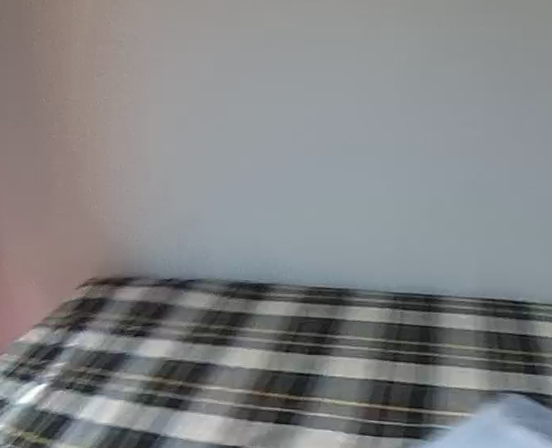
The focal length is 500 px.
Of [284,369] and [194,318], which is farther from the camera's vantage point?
[194,318]

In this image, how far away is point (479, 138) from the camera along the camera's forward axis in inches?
13.16

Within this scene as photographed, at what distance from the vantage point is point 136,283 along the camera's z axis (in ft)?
1.440

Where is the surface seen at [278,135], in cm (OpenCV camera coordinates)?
(0.0, -7.0, 38.5)

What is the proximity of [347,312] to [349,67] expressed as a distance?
183 mm

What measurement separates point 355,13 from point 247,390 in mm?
272

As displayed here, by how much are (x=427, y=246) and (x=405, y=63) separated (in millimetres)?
143

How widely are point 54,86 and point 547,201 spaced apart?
0.450m

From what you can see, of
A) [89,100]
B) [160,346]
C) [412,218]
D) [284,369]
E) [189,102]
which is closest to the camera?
[284,369]

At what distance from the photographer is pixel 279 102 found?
377 mm

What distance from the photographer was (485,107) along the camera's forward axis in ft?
1.072

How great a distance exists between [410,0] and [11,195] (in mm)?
437

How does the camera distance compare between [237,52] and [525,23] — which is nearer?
[525,23]

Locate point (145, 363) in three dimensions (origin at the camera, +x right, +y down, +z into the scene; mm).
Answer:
(-89, 89, 313)

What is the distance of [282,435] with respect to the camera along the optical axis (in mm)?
232

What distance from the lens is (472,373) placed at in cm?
26.3

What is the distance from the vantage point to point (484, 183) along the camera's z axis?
0.342m

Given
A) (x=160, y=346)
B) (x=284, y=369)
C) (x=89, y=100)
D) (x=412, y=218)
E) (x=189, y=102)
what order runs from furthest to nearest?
1. (x=89, y=100)
2. (x=189, y=102)
3. (x=412, y=218)
4. (x=160, y=346)
5. (x=284, y=369)

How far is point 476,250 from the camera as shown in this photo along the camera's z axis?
0.356 m

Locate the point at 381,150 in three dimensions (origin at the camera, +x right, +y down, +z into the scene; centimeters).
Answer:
(7.6, -5.7, 36.1)

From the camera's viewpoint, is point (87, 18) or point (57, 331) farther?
point (87, 18)

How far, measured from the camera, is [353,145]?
0.368 metres
